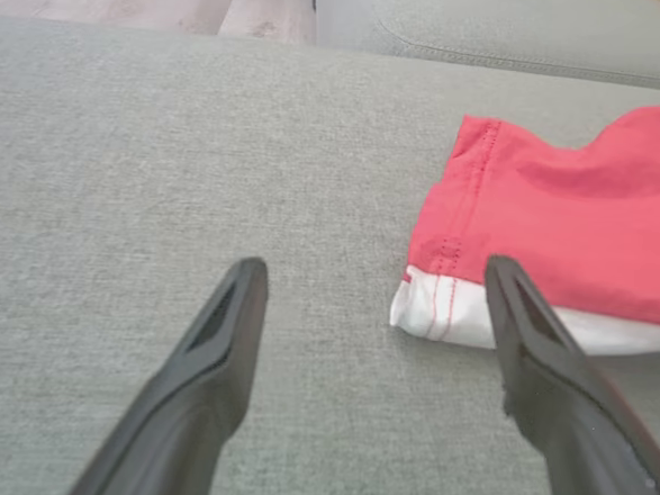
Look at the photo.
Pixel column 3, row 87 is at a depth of 280 mm.
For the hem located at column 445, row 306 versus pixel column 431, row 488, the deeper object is the hem located at column 445, row 306.
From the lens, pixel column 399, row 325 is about 175 mm away.
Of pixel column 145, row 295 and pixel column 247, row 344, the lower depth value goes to pixel column 247, row 344.
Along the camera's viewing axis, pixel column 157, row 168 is 232 mm out.
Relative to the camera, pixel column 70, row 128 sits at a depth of 250 mm.
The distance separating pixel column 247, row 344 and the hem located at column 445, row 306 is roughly 93 mm.
